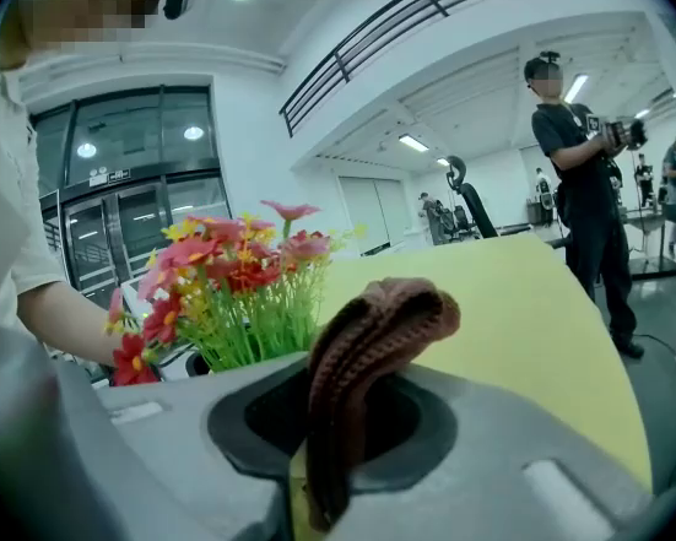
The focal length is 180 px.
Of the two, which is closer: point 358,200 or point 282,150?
point 282,150

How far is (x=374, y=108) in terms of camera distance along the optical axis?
1.931 meters

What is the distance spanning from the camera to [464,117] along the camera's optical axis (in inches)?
99.75

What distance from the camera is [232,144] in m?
2.428

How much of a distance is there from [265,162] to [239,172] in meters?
0.518

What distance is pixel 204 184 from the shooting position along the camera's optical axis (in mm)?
2509

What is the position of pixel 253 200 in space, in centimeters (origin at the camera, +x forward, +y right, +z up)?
(273.6, -137.8, 112.7)

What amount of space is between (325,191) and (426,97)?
2.544m

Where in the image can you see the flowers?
(230, 282)

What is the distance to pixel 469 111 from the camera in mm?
2313

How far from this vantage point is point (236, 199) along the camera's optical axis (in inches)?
100.78

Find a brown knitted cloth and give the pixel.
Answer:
(360, 362)

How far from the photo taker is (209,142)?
98.79 inches

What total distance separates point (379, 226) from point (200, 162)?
455.1cm

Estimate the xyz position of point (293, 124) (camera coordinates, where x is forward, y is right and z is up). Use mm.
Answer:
(2853, -831, 2728)

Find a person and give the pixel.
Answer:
(582, 190)

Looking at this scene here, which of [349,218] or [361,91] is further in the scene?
[349,218]

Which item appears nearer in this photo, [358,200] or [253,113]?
[253,113]

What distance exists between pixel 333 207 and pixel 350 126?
5.746 feet

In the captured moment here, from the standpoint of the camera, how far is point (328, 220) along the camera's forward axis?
147.92 inches
